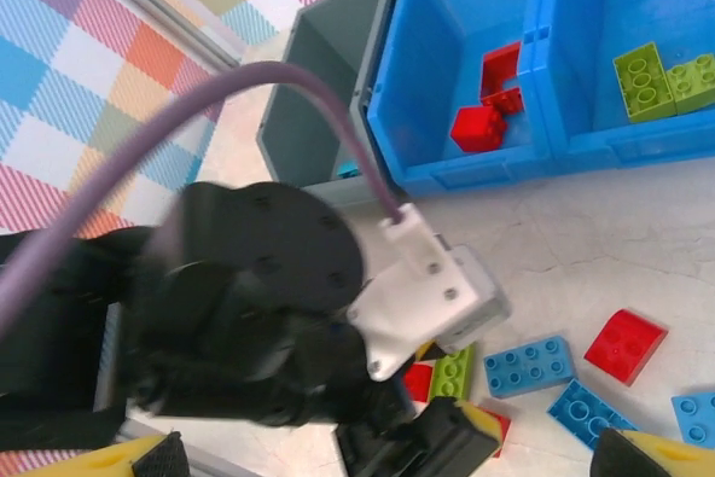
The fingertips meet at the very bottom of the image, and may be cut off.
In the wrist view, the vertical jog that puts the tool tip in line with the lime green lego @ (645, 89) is 42mm up.
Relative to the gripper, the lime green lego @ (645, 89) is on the right.
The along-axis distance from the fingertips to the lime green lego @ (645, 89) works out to 329mm.
